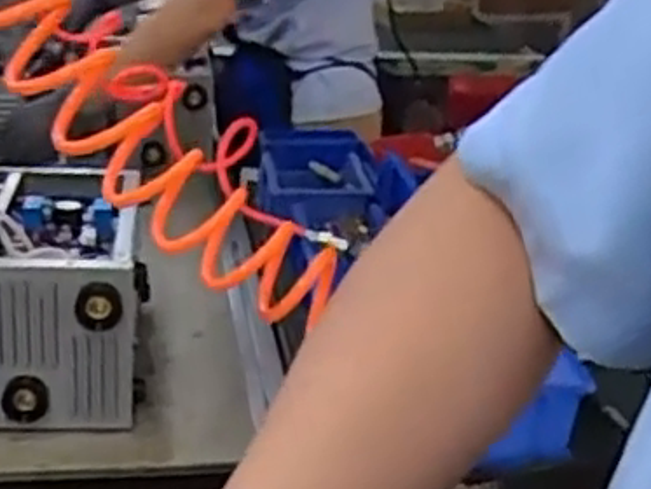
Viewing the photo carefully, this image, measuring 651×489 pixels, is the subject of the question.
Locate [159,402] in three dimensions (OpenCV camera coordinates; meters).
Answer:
(-0.151, 0.144, 0.945)

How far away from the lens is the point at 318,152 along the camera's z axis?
4.614 ft

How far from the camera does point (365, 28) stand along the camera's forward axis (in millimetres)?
1688

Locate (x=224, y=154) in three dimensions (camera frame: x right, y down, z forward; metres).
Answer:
(-0.115, -0.101, 1.188)

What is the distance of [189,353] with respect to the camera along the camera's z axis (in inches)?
41.71

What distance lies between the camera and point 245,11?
1.456 m

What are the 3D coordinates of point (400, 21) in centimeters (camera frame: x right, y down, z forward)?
(17.3, -52.0, 249.4)

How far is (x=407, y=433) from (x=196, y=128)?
4.107ft

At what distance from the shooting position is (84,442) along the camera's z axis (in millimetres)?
877

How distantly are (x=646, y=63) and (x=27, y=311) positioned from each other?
64.9 cm

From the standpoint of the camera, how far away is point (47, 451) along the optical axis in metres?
0.861

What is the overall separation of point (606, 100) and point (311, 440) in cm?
13.3

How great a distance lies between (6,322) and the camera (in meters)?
0.848

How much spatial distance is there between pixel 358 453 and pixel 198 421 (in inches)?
25.27

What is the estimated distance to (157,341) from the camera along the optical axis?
1090 mm

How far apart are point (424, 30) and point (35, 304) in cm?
187.2

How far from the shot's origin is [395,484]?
317 mm
